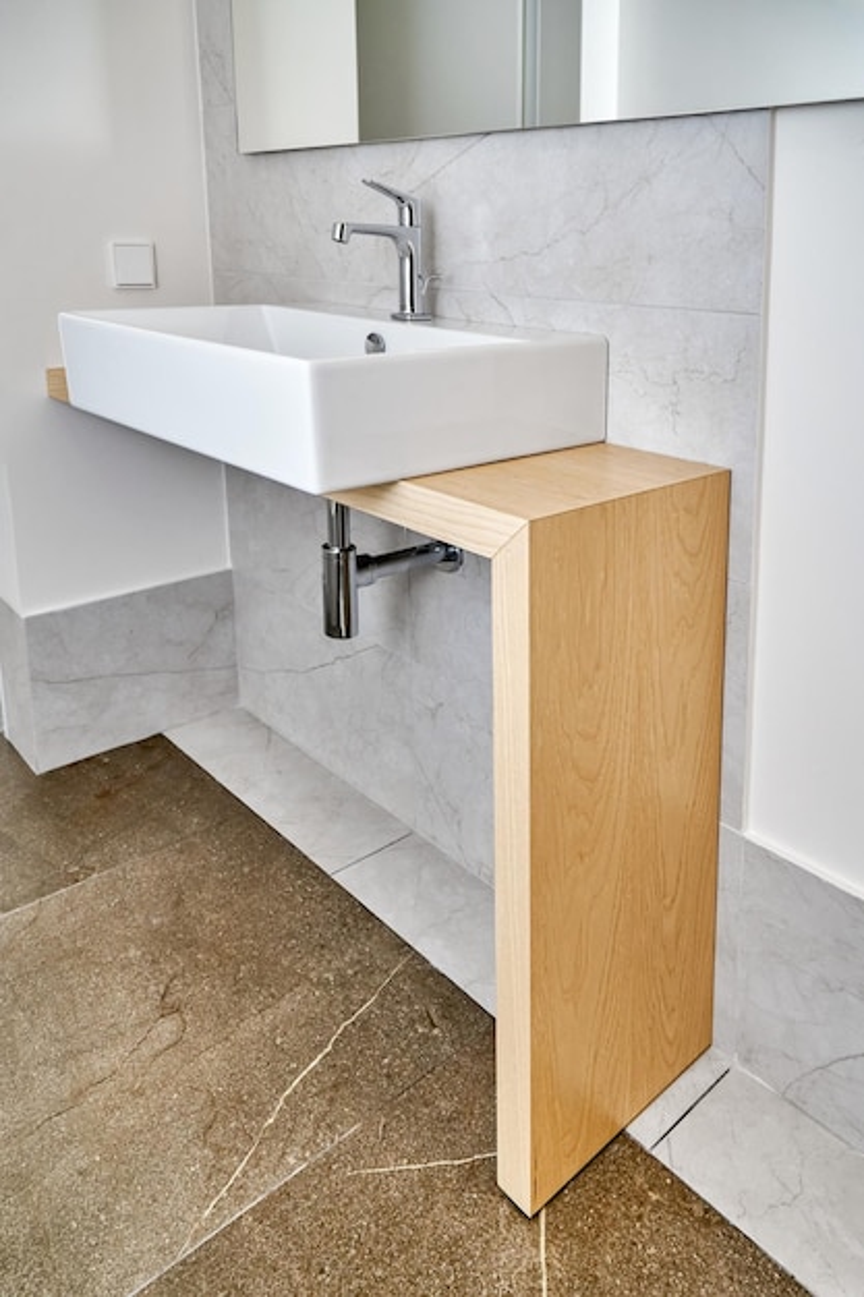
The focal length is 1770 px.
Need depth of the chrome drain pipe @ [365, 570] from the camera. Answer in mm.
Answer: ~2292 mm.
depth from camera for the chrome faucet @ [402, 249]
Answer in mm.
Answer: ~2274 mm.
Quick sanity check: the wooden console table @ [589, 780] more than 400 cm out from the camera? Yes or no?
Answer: No.
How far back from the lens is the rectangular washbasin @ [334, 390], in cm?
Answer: ~188.4 cm.
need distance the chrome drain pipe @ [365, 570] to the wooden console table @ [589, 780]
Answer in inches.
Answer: ~20.8 in.
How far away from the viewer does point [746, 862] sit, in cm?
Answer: ~206.1 cm.
